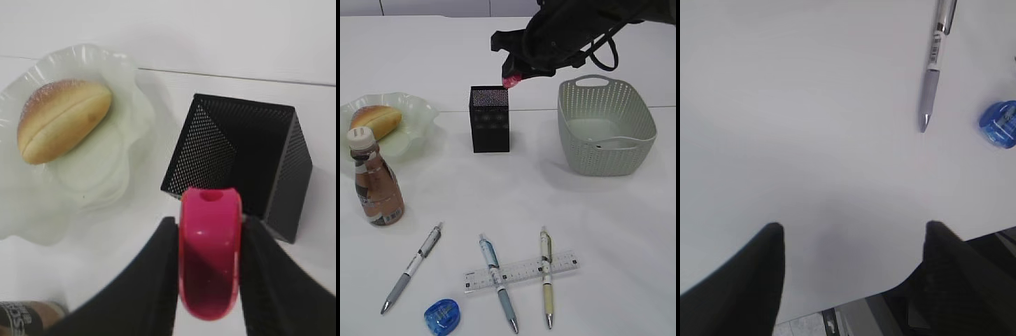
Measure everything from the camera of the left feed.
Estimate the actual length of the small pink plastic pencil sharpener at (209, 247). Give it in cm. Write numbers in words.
Four centimetres
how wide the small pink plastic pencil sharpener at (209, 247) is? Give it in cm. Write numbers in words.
Two centimetres
